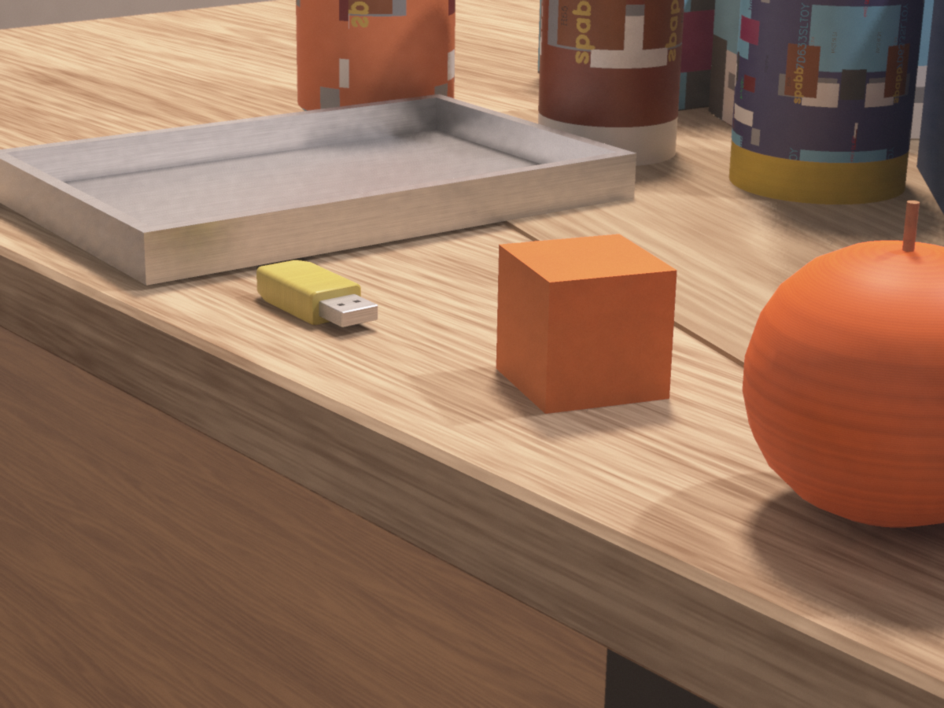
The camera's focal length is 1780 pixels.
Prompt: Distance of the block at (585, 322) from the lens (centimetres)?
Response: ~43 centimetres

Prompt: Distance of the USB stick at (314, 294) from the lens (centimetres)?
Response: ~49 centimetres

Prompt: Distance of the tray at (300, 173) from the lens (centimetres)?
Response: ~64 centimetres

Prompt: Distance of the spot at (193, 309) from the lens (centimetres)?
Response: ~51 centimetres

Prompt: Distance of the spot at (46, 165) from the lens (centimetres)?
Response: ~62 centimetres

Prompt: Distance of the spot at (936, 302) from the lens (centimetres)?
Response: ~35 centimetres

